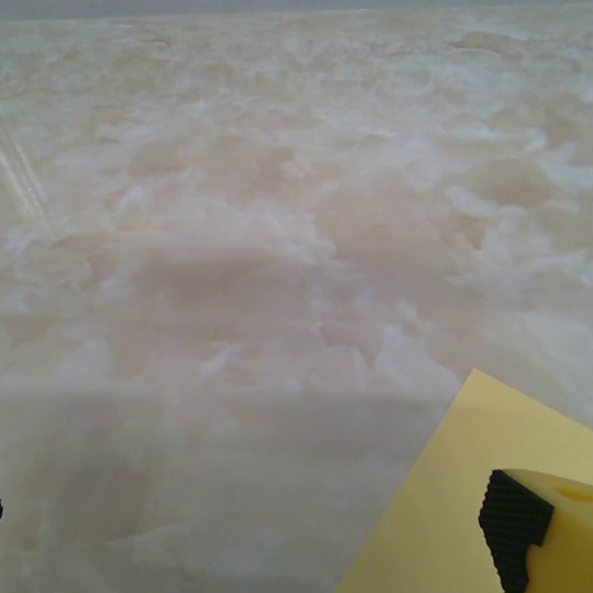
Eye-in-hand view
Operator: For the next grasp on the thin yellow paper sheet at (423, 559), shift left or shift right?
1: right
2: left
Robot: 1
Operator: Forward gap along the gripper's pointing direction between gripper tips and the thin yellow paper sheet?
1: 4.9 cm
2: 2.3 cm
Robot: 2
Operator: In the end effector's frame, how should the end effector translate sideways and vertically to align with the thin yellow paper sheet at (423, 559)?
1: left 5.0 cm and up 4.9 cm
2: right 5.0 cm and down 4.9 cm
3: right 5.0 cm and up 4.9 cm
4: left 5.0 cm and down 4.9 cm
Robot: 2
